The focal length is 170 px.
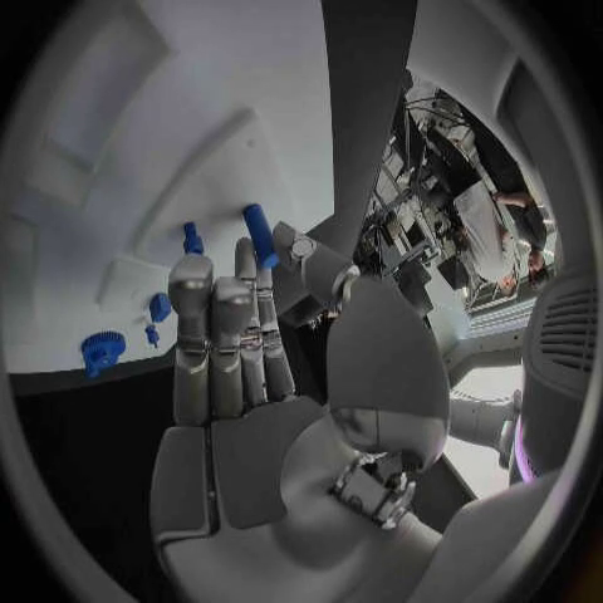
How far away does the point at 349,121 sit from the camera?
10.3 cm

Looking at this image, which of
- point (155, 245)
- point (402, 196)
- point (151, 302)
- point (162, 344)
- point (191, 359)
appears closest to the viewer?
point (191, 359)

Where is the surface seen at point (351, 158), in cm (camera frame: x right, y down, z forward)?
(5.5, -11.5, 14.4)

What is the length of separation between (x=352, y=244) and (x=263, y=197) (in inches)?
12.34

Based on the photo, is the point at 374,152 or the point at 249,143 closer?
the point at 249,143

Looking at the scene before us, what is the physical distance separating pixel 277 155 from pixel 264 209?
0.146 ft

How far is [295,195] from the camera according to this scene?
0.15 m

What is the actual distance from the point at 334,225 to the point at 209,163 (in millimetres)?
214

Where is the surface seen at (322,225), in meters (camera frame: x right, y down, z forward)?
(0.037, -0.087, 0.236)

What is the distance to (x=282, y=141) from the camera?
9.4 centimetres

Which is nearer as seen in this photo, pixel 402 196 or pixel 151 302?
pixel 151 302

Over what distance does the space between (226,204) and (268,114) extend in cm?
5.7

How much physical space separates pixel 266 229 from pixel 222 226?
40 millimetres

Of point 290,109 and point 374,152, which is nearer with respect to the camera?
point 290,109

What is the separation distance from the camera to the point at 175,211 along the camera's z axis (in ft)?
0.28

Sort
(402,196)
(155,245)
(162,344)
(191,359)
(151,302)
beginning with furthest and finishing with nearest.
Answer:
(402,196)
(162,344)
(151,302)
(155,245)
(191,359)

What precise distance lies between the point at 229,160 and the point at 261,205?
2.01 inches

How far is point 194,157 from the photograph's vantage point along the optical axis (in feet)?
0.23

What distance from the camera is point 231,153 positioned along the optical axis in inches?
3.20

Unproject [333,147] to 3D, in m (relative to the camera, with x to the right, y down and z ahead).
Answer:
(0.032, -0.107, 0.123)

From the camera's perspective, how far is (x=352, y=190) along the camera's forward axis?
0.635 ft

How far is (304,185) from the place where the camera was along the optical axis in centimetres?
14.2

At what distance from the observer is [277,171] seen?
0.11 metres
